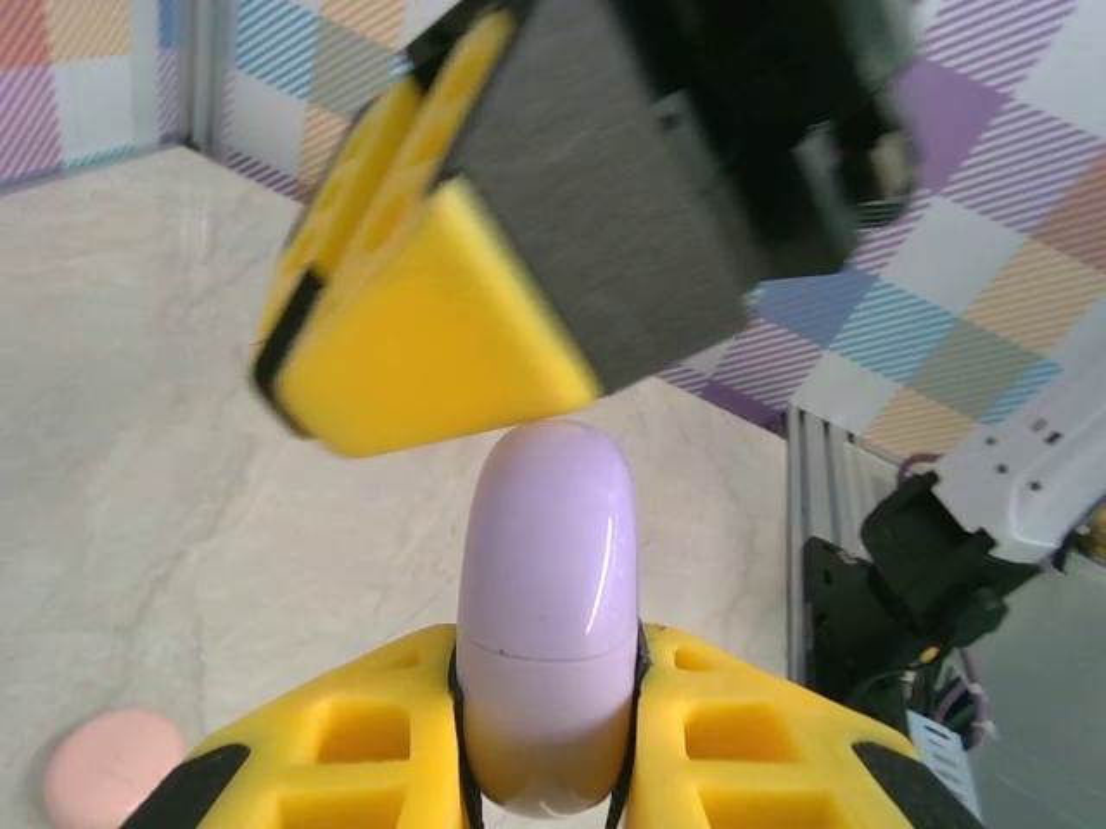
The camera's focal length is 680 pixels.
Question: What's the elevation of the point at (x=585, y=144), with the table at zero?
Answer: 31.9 cm

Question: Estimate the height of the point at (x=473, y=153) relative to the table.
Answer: 31.6 cm

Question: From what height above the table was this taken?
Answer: 34.2 cm

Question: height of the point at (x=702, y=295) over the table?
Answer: 30.5 cm

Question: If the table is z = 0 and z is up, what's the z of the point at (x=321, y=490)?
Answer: 0.0 cm

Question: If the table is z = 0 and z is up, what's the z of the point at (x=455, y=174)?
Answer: 31.4 cm

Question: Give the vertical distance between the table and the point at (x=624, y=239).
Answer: 31.0 cm

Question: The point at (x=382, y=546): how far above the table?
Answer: 0.0 cm

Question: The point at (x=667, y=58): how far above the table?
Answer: 32.8 cm

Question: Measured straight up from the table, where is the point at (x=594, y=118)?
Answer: 32.2 cm

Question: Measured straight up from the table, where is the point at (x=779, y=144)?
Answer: 32.3 cm

